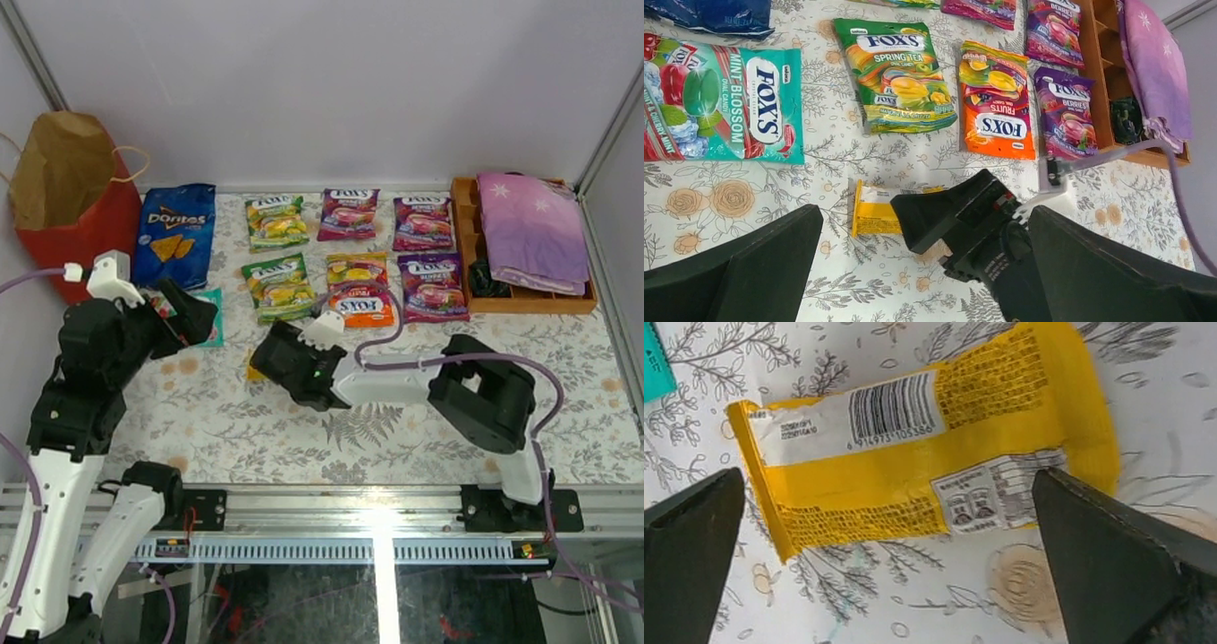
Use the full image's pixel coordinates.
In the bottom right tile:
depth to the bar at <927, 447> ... 0.157 m.
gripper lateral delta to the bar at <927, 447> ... 0.011 m to the right.
